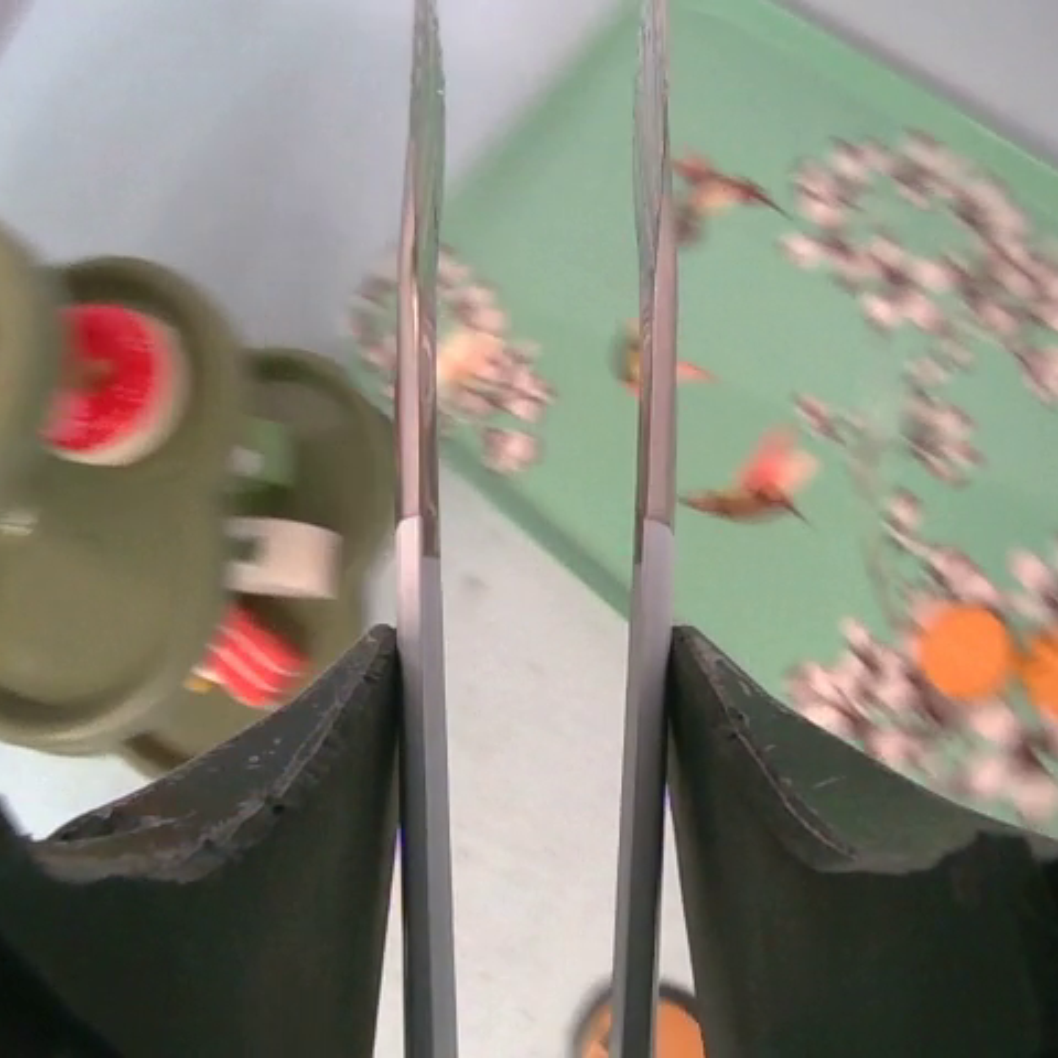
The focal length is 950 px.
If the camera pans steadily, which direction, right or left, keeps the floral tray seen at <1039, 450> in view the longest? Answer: Right.
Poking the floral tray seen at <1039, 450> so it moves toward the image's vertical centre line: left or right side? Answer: Right.
